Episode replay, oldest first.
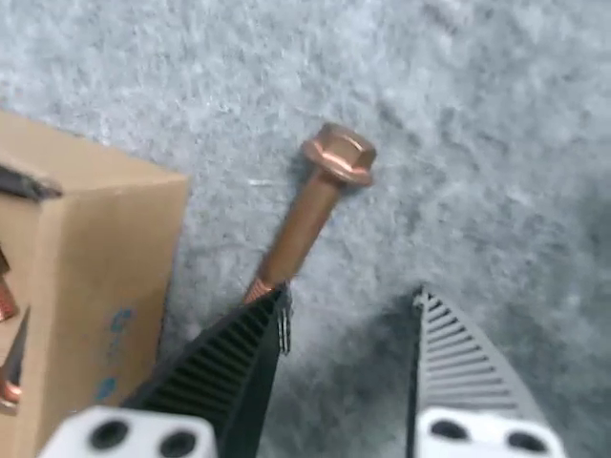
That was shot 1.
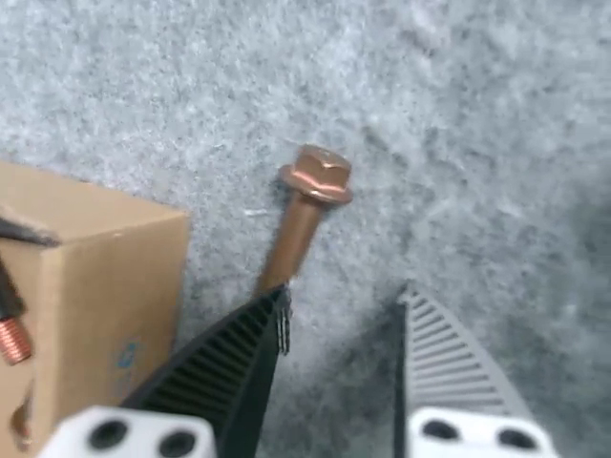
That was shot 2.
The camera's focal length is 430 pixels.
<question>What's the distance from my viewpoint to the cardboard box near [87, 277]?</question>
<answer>Relative to the camera, the cardboard box near [87, 277] sits at a depth of 96 mm.</answer>
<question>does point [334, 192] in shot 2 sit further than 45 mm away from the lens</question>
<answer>Yes</answer>
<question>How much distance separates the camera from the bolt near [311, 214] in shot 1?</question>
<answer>Along the camera's viewing axis, the bolt near [311, 214] in shot 1 is 115 mm out.</answer>
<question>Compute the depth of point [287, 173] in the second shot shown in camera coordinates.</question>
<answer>Point [287, 173] in the second shot shown lies at roughly 112 mm from the camera.</answer>
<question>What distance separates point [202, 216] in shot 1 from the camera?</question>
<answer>The distance from the camera to point [202, 216] in shot 1 comes out to 134 mm.</answer>
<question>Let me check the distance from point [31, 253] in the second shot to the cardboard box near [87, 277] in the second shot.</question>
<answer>The direct distance between point [31, 253] in the second shot and the cardboard box near [87, 277] in the second shot works out to 79 mm.</answer>
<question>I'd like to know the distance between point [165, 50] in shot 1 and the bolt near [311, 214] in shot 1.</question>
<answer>The distance of point [165, 50] in shot 1 from the bolt near [311, 214] in shot 1 is about 65 mm.</answer>
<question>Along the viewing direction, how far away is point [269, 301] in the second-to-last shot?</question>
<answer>Seen from the camera, point [269, 301] in the second-to-last shot lies at a depth of 114 mm.</answer>
